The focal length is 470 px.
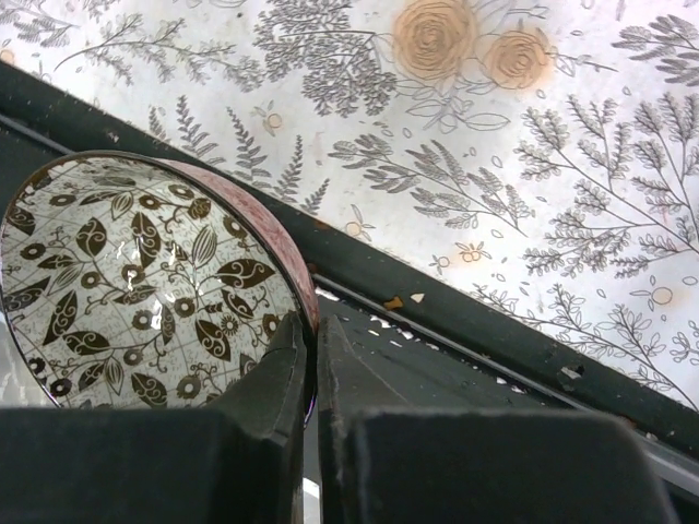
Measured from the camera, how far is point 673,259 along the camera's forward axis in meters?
0.24

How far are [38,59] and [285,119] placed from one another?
0.16 m

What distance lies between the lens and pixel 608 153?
0.777ft

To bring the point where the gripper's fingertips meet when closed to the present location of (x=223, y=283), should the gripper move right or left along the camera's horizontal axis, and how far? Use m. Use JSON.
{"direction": "left", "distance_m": 0.039}

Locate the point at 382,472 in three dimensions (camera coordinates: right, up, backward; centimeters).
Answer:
(0.2, -1.4, -3.2)

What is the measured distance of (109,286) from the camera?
18.3cm

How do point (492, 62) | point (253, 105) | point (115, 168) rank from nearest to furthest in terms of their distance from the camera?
1. point (115, 168)
2. point (492, 62)
3. point (253, 105)

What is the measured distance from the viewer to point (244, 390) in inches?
3.39

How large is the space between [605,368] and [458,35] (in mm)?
191

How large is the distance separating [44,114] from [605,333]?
1.162 feet

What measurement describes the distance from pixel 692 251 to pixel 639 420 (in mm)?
98

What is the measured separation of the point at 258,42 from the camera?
0.25 m

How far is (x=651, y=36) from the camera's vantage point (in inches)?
8.83

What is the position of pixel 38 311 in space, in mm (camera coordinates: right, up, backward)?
(-116, -18, -166)

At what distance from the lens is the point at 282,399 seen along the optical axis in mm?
81

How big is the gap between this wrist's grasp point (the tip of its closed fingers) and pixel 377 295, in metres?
0.13

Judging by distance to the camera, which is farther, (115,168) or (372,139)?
(372,139)

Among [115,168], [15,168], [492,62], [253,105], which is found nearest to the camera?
[115,168]

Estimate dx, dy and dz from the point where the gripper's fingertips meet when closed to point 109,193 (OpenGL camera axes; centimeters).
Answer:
(-7.1, 4.4, -0.8)

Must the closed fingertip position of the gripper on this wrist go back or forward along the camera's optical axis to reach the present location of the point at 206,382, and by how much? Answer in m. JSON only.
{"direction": "forward", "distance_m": 0.042}

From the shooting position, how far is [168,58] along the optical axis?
25.8 centimetres

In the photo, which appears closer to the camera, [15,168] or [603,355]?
[603,355]

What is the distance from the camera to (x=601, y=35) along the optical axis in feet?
0.74

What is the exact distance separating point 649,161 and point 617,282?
6.1 centimetres

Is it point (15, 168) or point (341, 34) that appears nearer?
point (341, 34)

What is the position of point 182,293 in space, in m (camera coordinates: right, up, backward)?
(-0.069, -0.013, -0.191)

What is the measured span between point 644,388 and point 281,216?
22.0 cm
